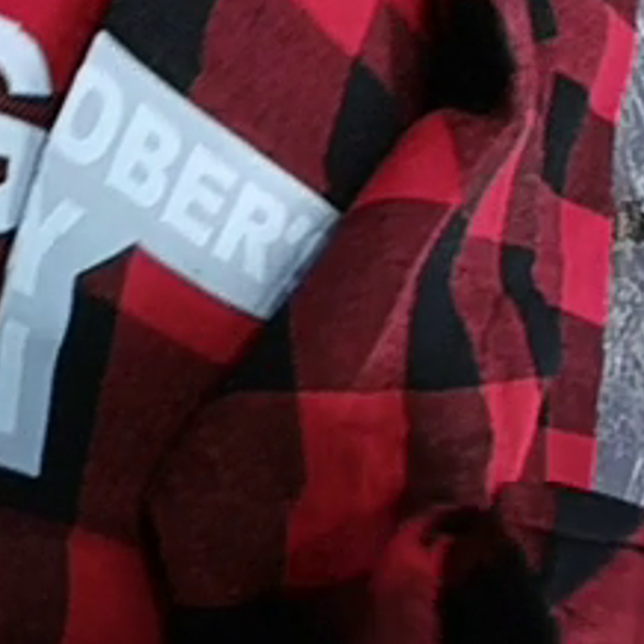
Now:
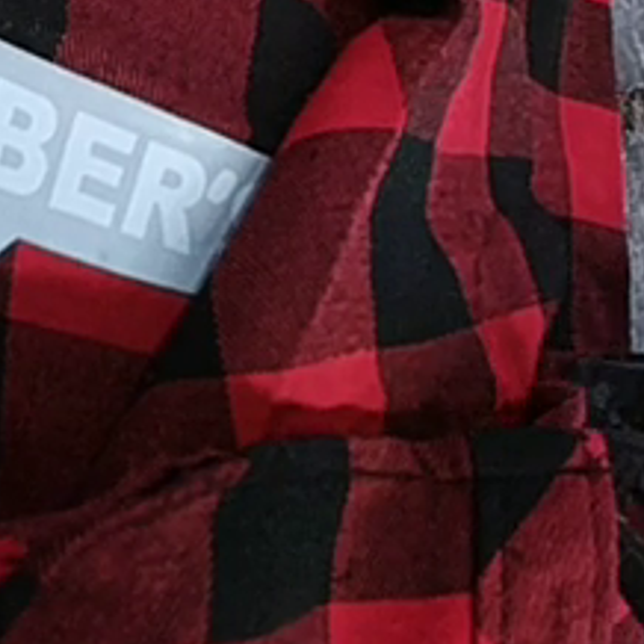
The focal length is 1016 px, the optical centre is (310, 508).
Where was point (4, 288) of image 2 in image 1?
[119, 282]
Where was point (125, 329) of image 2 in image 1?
[205, 338]
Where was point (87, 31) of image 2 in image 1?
[215, 77]
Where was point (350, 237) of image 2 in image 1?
[405, 290]
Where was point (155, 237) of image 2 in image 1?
[237, 263]
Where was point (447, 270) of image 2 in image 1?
[462, 334]
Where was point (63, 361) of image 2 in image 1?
[154, 355]
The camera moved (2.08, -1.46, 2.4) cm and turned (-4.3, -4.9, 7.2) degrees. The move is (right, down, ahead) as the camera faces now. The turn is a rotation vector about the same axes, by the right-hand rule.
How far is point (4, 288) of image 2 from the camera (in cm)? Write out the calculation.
In image 1: (119, 282)
Lens distortion: too large to triangulate
Estimated depth ≈ 13.7 cm
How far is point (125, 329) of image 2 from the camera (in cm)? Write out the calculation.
In image 1: (205, 338)
Lens distortion: small
With the camera's turn undone = (205, 338) rotated by (4.3, 4.9, -7.2) degrees = (266, 269)
Shift in x = 266 - 125 = 141 px
Pixels from centre = 266 - 310 = -44 px
Depth = (focal length · move right - pixels from centre · move ahead) / shift = (1016 · 2.08 - (-44) · 2.4) / 141 = (2113.28 - (-105.6)) / 141 = 2218.88 / 141 = 15.7 cm
